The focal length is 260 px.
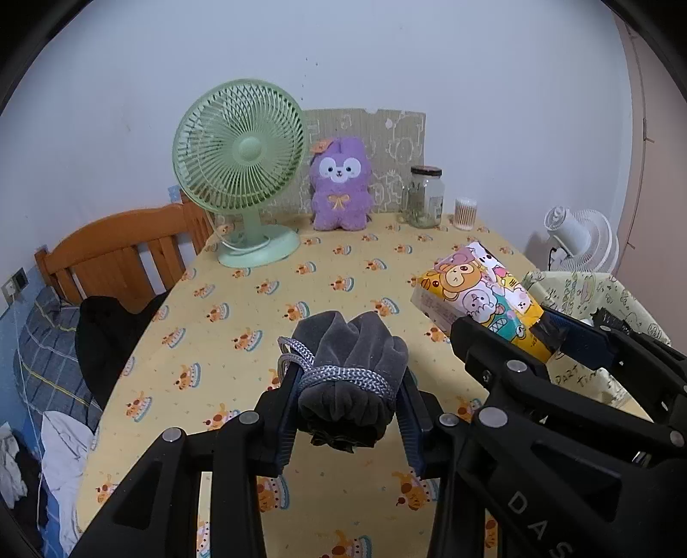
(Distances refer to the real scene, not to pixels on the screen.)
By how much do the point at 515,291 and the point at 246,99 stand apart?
1.308ft

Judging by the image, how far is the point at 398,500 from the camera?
0.519 feet

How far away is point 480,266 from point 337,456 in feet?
0.591

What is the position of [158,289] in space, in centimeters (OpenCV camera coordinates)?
(-61.8, -3.7, 71.0)

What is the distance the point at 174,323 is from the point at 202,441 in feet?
1.105

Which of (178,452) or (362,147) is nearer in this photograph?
(178,452)

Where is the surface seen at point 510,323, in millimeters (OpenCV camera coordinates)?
(69, 10, 96)

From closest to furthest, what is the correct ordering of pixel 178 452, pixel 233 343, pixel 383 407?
pixel 178 452 → pixel 383 407 → pixel 233 343

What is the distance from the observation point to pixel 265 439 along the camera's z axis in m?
0.069

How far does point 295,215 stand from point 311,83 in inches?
13.73

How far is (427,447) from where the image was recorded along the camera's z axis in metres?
0.066

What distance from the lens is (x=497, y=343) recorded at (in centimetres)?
8.6

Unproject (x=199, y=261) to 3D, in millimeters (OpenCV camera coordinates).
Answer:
(-308, -82, 488)

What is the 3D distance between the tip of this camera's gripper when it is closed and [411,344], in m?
0.182

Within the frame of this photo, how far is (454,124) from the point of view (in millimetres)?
536

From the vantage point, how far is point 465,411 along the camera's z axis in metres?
0.219

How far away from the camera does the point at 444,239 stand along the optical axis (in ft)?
1.754

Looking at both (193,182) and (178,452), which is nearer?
(178,452)

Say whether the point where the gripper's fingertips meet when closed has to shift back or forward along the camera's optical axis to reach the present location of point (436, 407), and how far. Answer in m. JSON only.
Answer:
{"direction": "back", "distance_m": 0.049}

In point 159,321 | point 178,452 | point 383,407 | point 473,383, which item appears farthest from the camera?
point 159,321

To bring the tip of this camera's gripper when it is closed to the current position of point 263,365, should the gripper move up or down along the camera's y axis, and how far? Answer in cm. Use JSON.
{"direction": "down", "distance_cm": 3.7}

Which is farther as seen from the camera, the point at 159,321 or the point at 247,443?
the point at 159,321

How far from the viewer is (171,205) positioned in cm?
55.7

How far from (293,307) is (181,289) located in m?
0.228

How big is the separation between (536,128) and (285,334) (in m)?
0.892

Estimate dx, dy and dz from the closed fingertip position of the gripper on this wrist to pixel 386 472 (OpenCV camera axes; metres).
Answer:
(0.032, 0.104, 0.048)

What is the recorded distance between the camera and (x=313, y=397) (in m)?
0.085
